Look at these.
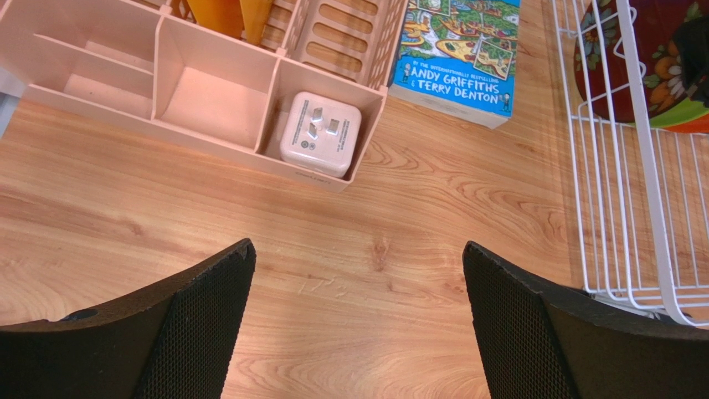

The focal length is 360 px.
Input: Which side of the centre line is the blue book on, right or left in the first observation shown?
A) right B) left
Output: A
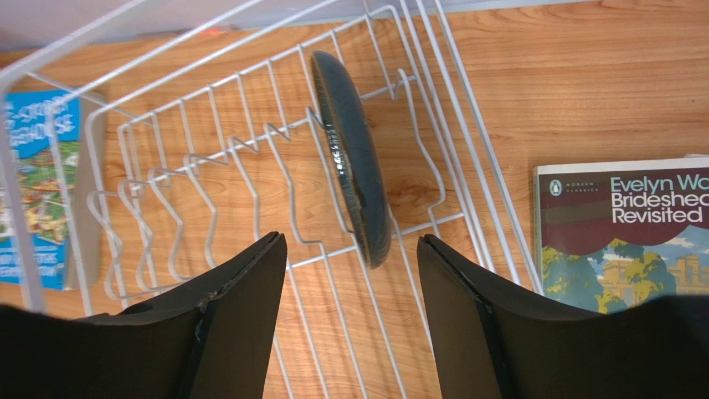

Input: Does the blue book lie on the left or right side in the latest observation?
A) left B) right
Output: A
